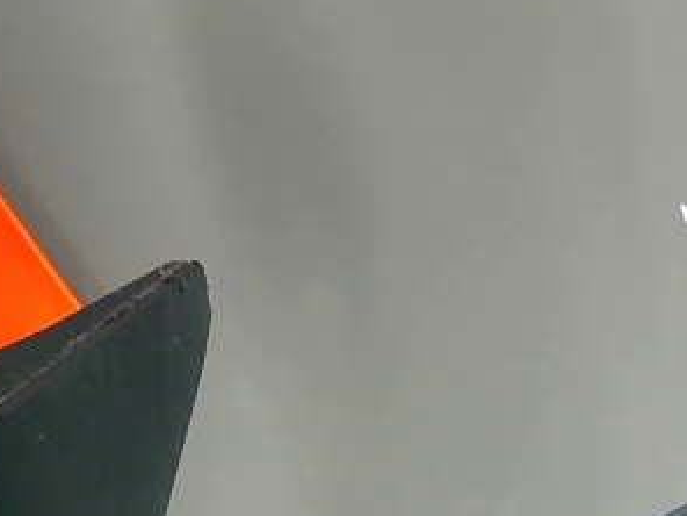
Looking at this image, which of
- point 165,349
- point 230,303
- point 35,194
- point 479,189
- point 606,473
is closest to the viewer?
point 165,349

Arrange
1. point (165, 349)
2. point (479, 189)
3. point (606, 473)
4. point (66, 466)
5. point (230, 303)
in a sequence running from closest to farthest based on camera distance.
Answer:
point (66, 466)
point (165, 349)
point (230, 303)
point (479, 189)
point (606, 473)

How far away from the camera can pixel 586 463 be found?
1.165 feet

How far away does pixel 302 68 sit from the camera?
0.307 meters

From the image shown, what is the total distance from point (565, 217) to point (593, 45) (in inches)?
2.68

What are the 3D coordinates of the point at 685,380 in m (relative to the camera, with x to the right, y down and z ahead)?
(0.142, 0.051, 0.367)

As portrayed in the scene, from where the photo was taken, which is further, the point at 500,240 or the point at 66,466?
the point at 500,240

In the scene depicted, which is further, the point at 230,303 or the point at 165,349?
the point at 230,303

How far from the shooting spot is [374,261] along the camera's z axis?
321mm

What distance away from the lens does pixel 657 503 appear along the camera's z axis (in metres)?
0.368

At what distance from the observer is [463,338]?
334 mm

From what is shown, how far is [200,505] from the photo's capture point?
311mm

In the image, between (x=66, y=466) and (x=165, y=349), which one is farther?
(x=165, y=349)

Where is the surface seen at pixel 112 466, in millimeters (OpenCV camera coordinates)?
(-28, 25, 118)

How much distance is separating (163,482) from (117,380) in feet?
0.082

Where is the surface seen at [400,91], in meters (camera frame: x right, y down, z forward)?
(0.020, -0.059, 0.318)

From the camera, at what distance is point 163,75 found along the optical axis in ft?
0.964

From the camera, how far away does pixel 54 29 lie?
11.14 inches

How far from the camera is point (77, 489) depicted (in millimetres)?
109

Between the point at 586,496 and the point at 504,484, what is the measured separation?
3.7cm

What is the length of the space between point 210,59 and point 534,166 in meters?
0.125

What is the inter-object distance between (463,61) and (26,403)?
10.02 inches

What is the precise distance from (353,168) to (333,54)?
1.56 inches
